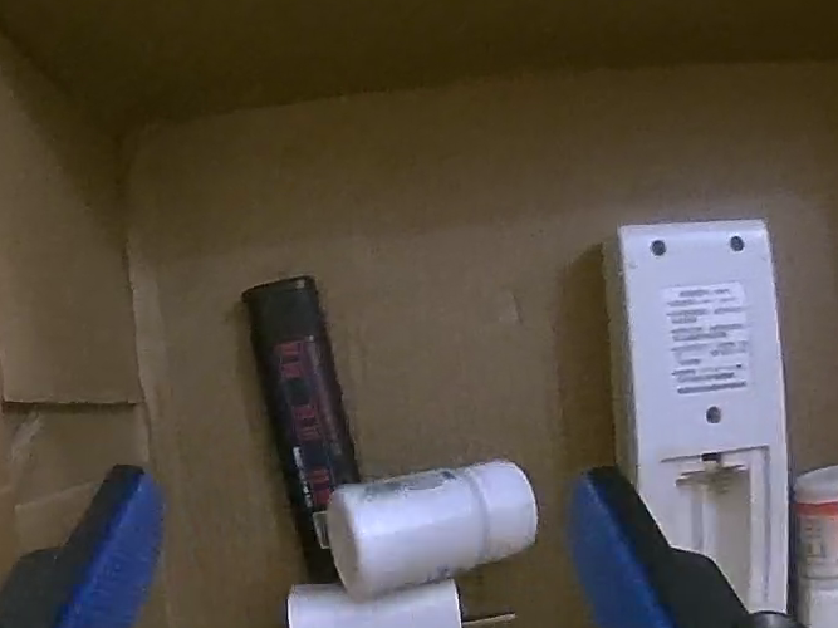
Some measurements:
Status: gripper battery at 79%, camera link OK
**How long is the white bottle at (435, 528) in reality?**
51 mm

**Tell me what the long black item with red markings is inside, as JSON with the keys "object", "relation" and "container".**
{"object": "long black item with red markings", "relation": "in", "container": "cardboard box"}

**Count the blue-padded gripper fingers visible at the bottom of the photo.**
Two fingers

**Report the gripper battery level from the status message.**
79%

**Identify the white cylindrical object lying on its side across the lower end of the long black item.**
It is a white plastic bottle.

